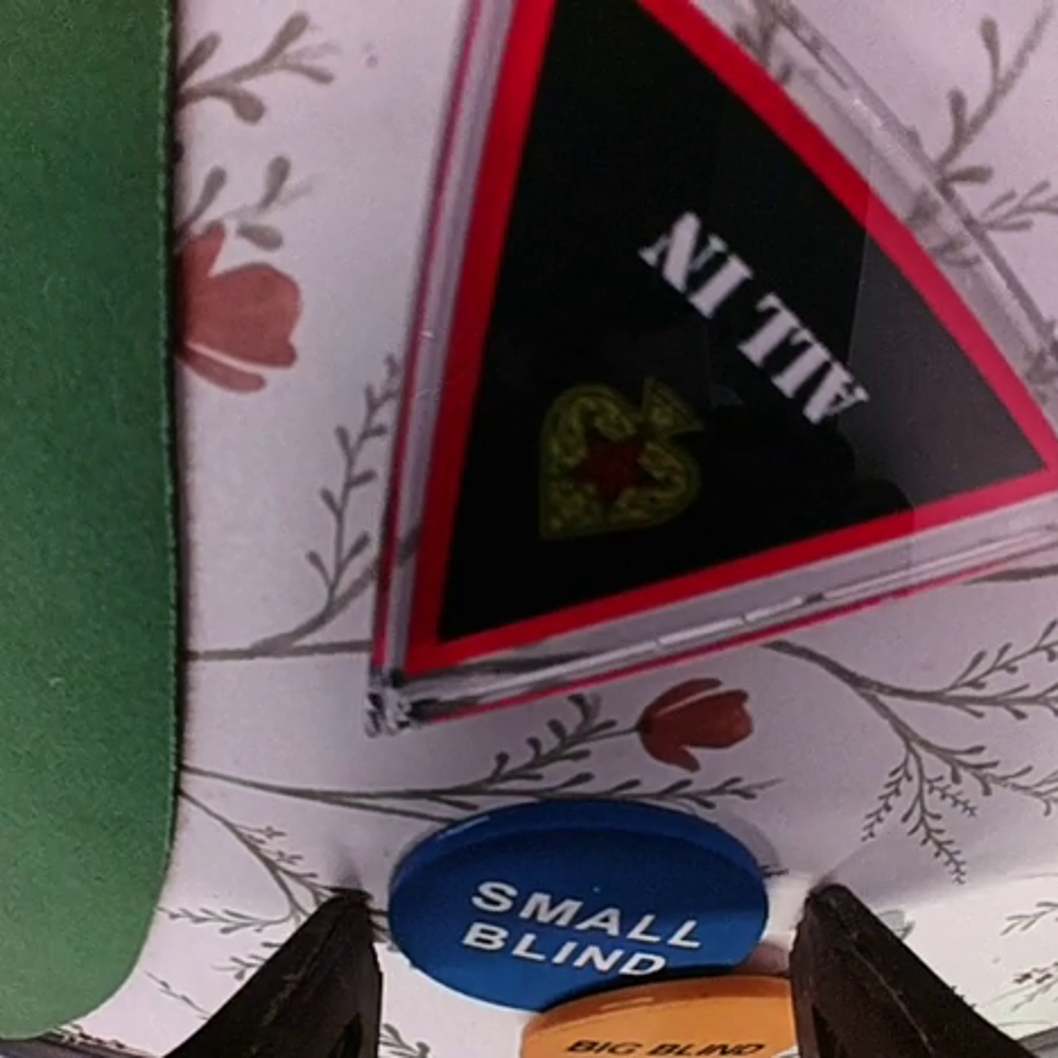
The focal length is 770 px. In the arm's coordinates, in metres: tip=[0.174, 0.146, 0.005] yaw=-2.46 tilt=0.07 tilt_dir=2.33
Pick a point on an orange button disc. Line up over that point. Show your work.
Orange button disc: at (679, 1029)
Going straight down, the gripper lands at: (586, 932)
Offset right in the image ~ 0.014 m
Offset up in the image ~ -0.021 m
Image right, in the arm's axes = (cos(yaw), sin(yaw)) = (cos(-2.46), sin(-2.46)) = (-0.777, -0.630)
Image up, in the arm's axes = (-sin(yaw), cos(yaw)) = (0.630, -0.777)
Move = offset right * image right + offset up * image up = 0.014 * (-0.777, -0.630) + (-0.021) * (0.630, -0.777) = (-0.024, 0.007) m
Goal = tip + move = (0.174, 0.146) + (-0.024, 0.007) = (0.150, 0.153) m
Length of the move = sqrt((-0.024)**2 + 0.007**2) = 0.025 m
Already lined up (within 0.02 m)? 0.025 >= 0.02, so no
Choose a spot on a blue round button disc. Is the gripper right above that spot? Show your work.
Blue round button disc: at (539, 905)
Going straight down, the gripper lands at: (586, 932)
Offset right in the image ~ -0.006 m
Offset up in the image ~ 0.012 m
Image right, in the arm's axes = (cos(yaw), sin(yaw)) = (cos(-2.46), sin(-2.46)) = (-0.777, -0.630)
Image up, in the arm's axes = (-sin(yaw), cos(yaw)) = (0.630, -0.777)
Move = offset right * image right + offset up * image up = -0.006 * (-0.777, -0.630) + 0.012 * (0.630, -0.777) = (0.012, -0.006) m
Goal = tip + move = (0.174, 0.146) + (0.012, -0.006) = (0.186, 0.140) m
Length of the move = sqrt(0.012**2 + (-0.006)**2) = 0.013 m
Lined up (within 0.02 m)? 0.013 < 0.02, so yes
